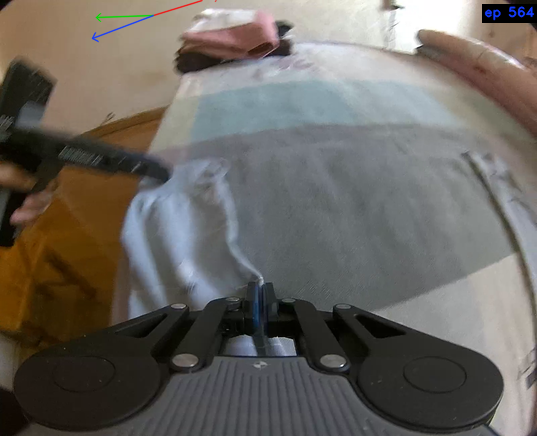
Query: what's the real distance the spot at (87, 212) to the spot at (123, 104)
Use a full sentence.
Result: The distance of the spot at (87, 212) from the spot at (123, 104) is about 0.82 m.
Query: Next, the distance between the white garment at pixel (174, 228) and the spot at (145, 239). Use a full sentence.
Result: The segment joining the white garment at pixel (174, 228) and the spot at (145, 239) has a length of 0.03 m.
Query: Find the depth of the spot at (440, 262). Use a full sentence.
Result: The camera is separated from the spot at (440, 262) by 0.17 m.
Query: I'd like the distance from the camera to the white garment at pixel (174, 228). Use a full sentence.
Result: The z-distance from the camera to the white garment at pixel (174, 228) is 0.21 m.
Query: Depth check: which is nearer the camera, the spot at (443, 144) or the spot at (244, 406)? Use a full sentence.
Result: Of the spot at (443, 144) and the spot at (244, 406), the one in front from the camera's view is the spot at (244, 406).
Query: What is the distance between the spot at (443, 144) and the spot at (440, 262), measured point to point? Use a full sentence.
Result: The real-world distance between the spot at (443, 144) and the spot at (440, 262) is approximately 0.21 m.
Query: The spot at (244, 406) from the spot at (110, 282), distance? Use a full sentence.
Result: The estimated distance from the spot at (110, 282) to the spot at (244, 406) is 0.86 m.
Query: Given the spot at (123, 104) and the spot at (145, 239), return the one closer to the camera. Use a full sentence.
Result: Checking the spot at (123, 104) against the spot at (145, 239), the one with less depth is the spot at (145, 239).
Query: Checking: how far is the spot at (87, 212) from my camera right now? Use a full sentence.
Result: The distance between the lens and the spot at (87, 212) is 0.95 m.
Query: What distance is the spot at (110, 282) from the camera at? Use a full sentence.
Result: From the lens, the spot at (110, 282) is about 0.72 m away.
